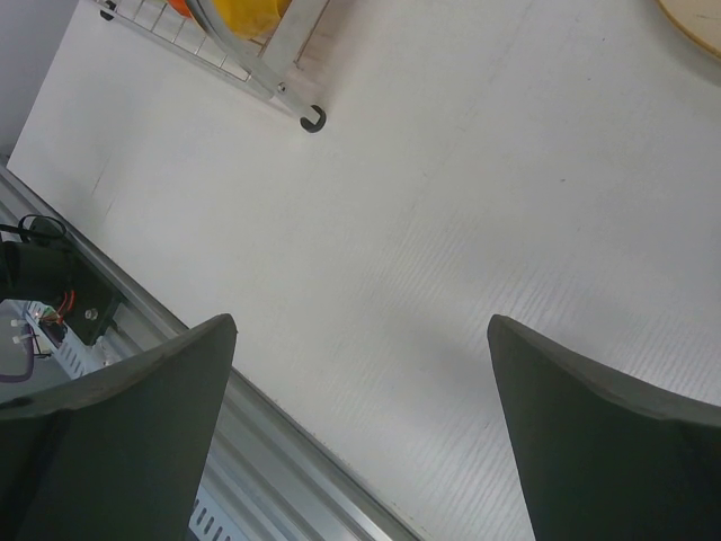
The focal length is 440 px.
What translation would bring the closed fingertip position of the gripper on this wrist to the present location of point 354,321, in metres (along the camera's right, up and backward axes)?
(-0.004, -0.018, -0.201)

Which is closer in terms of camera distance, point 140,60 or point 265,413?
point 265,413

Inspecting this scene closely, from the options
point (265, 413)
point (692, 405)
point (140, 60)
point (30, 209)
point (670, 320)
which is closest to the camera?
point (692, 405)

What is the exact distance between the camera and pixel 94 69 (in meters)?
0.57

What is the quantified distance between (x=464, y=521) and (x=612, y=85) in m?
0.31

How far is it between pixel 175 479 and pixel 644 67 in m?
0.35

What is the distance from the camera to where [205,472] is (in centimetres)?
39.4

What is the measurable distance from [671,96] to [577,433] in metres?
0.28

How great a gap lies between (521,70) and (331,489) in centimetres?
34.6

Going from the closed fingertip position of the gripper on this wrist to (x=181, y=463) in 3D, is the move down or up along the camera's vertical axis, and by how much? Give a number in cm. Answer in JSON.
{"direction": "down", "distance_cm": 2.9}

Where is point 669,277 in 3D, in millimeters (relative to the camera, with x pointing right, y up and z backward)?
(186, -1, -263)

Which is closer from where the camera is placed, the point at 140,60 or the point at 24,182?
the point at 140,60

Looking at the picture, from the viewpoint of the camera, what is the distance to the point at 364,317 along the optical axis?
347mm

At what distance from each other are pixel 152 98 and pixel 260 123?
174mm

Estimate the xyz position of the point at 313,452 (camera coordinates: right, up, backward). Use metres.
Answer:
(-0.038, -0.140, -0.349)

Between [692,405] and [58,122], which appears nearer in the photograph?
[692,405]

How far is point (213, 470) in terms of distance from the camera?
1.278 ft

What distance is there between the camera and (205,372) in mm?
123

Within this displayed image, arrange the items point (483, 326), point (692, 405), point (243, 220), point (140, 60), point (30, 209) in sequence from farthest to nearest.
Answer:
point (30, 209) → point (140, 60) → point (243, 220) → point (483, 326) → point (692, 405)

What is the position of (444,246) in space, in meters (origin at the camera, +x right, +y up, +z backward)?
(0.062, 0.022, -0.327)

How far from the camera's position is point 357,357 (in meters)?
0.34

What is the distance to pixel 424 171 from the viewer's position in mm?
343

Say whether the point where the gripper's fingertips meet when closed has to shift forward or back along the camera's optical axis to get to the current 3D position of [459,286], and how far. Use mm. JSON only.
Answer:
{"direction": "forward", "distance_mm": 169}

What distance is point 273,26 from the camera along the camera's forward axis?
1.092 ft

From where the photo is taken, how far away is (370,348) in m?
0.34

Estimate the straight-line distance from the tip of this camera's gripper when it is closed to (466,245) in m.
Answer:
0.19
